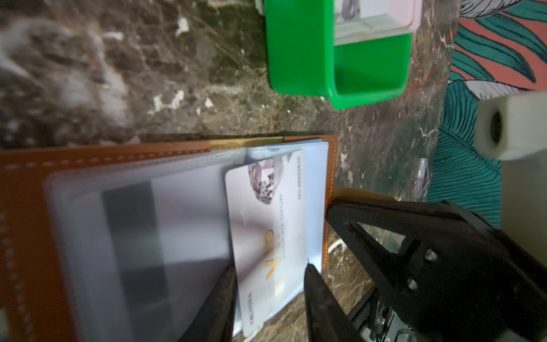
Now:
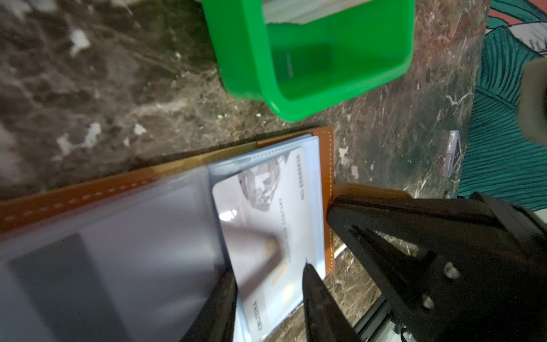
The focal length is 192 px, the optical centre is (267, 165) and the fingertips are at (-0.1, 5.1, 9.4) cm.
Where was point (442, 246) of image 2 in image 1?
[424, 234]
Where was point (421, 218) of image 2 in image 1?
[407, 214]
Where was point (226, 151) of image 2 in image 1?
[261, 139]
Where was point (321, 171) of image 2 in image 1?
[327, 171]
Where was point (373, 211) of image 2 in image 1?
[368, 209]
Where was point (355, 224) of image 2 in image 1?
[351, 221]
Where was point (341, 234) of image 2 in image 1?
[338, 230]
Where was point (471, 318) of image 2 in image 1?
[446, 296]
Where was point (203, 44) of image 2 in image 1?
[260, 47]
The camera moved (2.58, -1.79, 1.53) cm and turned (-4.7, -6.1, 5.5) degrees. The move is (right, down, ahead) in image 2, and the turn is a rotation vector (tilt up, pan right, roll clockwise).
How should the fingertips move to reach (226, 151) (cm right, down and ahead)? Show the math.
Match in image 1: (261, 139)
Lens distortion: small
Without the rotation = (261, 139) rotated by (4.7, 6.1, -5.5) degrees = (278, 122)
Disparity in x = 278 − 226 = 52 px
Pixels from centre = 278 − 267 = 11 px
Depth = (focal length × move right − pixels from centre × move ahead) ÷ disparity = (192 × 2.58 − 11 × 1.53) ÷ 52 = (495.36 − 16.83) ÷ 52 = 478.53 ÷ 52 = 9.2 cm
Right of the camera = (x − centre x) × depth ÷ focal length = (226 − 267) × 9.2 ÷ 192 = -2.0 cm
Down from the camera = (y − centre y) × depth ÷ focal length = (151 − 165) × 9.2 ÷ 192 = -0.7 cm
From the fingertips = (right, down, depth) − fingertips = (-2.0, -0.7, 9.2) − (-0.1, 5.1, 9.4) = (-1.9, -5.8, -0.2) cm
If I closed now, would that point be between the fingertips? no
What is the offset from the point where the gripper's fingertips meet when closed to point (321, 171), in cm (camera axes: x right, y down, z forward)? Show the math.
Match in image 1: (327, 171)
Lens distortion: small
Without the rotation = (327, 171) rotated by (4.7, 6.1, -5.5) degrees = (350, 148)
Disparity in x = 350 − 321 = 29 px
Pixels from centre = 350 − 267 = 83 px
Depth = (focal length × move right − pixels from centre × move ahead) ÷ disparity = (192 × 2.58 − 83 × 1.53) ÷ 29 = (495.36 − 126.99) ÷ 29 = 368.37 ÷ 29 = 12.7 cm
Right of the camera = (x − centre x) × depth ÷ focal length = (321 − 267) × 12.7 ÷ 192 = 3.6 cm
Down from the camera = (y − centre y) × depth ÷ focal length = (171 − 165) × 12.7 ÷ 192 = 0.4 cm
From the fingertips = (right, down, depth) − fingertips = (3.6, 0.4, 12.7) − (-0.1, 5.1, 9.4) = (3.7, -4.7, 3.3) cm
If I closed now, would that point be between the fingertips? no
